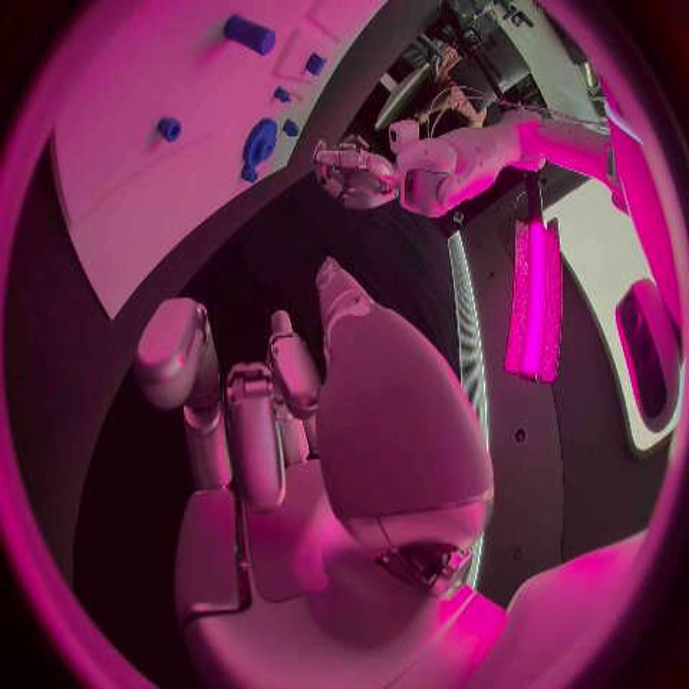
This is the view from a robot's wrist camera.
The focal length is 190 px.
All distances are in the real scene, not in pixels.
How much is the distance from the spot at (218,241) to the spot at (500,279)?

Roughly 2199 mm

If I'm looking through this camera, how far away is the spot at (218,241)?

Roughly 309 mm

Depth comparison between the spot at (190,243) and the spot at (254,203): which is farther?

The spot at (254,203)

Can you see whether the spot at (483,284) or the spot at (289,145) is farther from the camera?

The spot at (483,284)

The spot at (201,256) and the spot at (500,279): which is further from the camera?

The spot at (500,279)

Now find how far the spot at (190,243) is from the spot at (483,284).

Roughly 2268 mm

